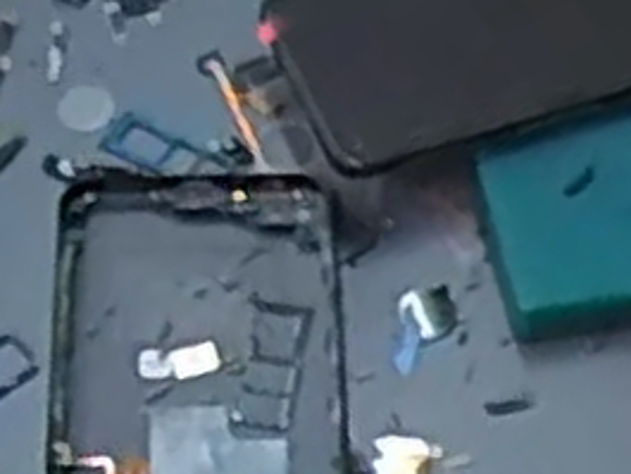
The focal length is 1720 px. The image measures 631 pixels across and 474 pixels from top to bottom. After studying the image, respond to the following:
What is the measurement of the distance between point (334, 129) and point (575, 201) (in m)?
0.069

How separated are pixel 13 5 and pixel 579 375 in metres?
0.215

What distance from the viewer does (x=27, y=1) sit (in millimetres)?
545

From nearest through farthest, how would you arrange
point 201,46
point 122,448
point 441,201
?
point 122,448
point 441,201
point 201,46

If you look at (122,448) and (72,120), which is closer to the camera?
(122,448)

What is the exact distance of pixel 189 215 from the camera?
0.480 meters

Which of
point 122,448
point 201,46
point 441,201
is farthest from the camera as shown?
point 201,46

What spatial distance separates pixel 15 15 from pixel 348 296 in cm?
15.1

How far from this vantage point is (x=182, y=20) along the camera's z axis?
54.0 cm

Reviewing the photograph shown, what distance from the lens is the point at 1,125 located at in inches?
20.21

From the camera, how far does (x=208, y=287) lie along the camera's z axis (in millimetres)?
468

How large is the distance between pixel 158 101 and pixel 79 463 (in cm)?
13.2

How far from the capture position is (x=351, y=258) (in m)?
0.484

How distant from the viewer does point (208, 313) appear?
0.464 metres

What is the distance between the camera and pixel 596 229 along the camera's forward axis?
46.9 centimetres

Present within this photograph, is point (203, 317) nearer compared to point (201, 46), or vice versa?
point (203, 317)

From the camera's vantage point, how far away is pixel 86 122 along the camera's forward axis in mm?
516

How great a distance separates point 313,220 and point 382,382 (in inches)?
1.98

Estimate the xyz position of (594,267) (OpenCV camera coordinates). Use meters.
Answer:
(0.074, 0.008, 0.459)

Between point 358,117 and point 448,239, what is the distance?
0.139 ft

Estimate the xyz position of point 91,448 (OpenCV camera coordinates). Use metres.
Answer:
(-0.057, 0.054, 0.438)

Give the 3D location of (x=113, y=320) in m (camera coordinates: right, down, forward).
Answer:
(-0.054, 0.022, 0.461)

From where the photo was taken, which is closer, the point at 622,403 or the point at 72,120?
the point at 622,403
